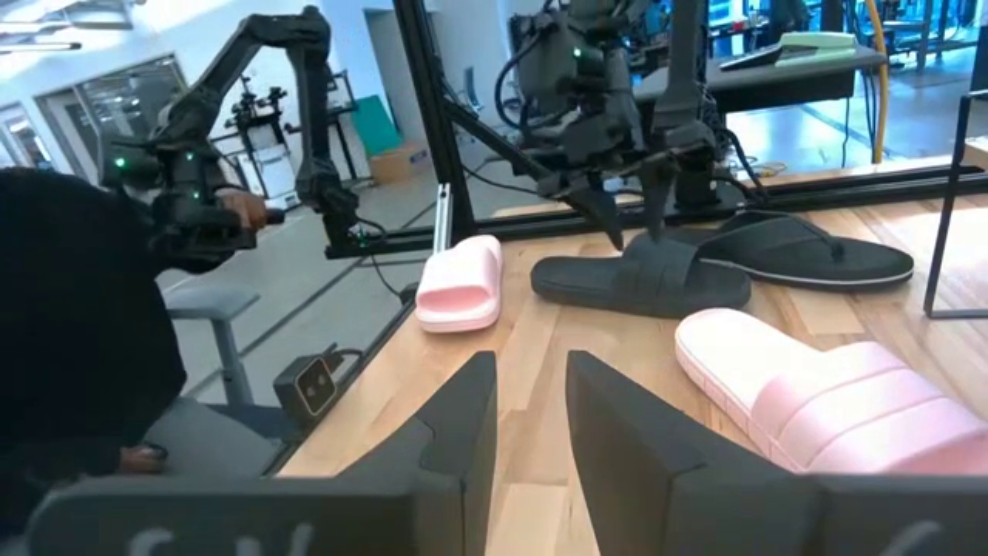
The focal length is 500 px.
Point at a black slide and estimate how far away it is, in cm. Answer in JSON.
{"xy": [653, 283], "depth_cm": 50.0}
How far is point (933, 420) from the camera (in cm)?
26.0
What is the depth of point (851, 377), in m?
0.29
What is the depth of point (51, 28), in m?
4.59
